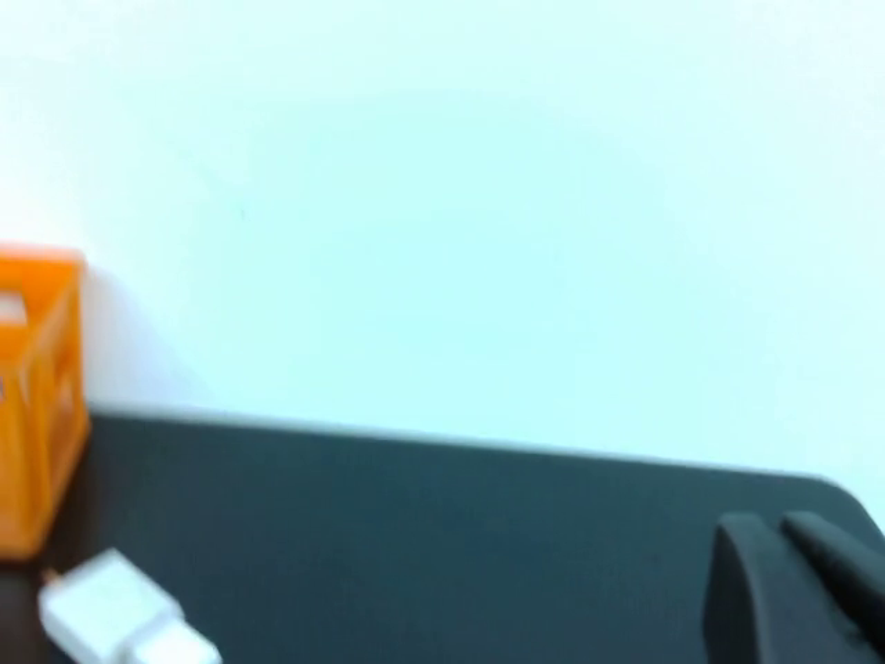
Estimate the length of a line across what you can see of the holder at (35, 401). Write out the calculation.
Physical span ≈ 18.2 cm
Opposite edges: (44, 249), (44, 544)
Apparent span = 544 - 249 = 295 px
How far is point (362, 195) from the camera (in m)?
0.528
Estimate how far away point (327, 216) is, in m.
0.533
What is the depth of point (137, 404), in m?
0.596
